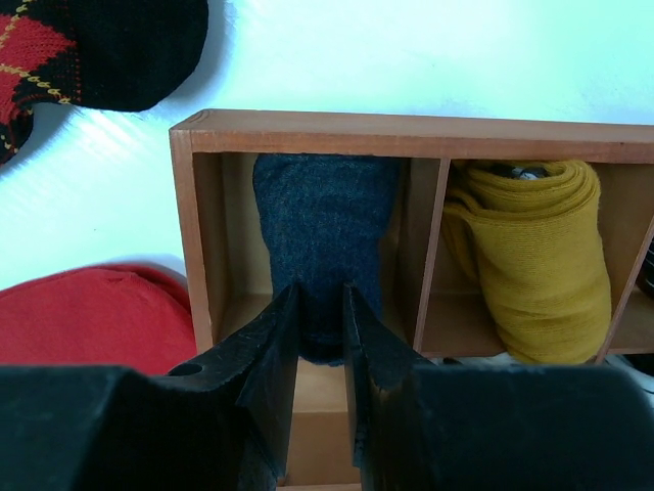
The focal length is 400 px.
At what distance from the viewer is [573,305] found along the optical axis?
147 mm

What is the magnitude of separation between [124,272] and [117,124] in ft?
0.21

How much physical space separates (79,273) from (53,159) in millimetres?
51

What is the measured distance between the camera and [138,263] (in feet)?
0.62

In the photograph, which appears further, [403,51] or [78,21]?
[403,51]

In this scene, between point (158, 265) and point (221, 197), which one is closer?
point (221, 197)

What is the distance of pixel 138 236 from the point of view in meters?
0.18

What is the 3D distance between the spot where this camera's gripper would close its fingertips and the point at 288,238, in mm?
23

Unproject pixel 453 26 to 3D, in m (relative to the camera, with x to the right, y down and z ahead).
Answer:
(0.046, -0.085, 0.156)

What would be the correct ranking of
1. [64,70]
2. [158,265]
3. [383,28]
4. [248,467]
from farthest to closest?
[158,265] → [383,28] → [64,70] → [248,467]

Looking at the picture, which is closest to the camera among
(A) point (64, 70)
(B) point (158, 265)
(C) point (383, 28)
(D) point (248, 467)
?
(D) point (248, 467)

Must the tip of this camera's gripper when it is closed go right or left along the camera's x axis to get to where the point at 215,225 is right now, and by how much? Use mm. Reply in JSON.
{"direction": "left", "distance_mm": 42}

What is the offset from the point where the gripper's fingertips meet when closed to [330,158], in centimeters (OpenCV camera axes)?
(0.4, -4.8, -0.8)

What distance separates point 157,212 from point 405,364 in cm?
14.4

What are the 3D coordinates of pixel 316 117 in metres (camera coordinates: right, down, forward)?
(-0.007, -0.048, 0.153)

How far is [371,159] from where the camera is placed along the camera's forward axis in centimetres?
14.1

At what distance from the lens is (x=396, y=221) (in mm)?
186

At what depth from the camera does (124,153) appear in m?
0.17

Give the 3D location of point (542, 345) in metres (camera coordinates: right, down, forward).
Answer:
(0.081, 0.040, 0.155)

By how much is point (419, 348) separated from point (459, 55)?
0.392 feet

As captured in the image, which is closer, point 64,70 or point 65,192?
point 64,70

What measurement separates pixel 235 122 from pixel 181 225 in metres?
0.04

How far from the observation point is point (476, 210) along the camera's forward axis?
0.14 m

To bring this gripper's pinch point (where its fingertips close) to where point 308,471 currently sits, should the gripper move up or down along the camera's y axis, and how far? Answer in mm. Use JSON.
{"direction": "down", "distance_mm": 98}

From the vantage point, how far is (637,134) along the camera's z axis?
0.476ft

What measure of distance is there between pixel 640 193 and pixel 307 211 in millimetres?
125

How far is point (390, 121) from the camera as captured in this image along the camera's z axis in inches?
5.89
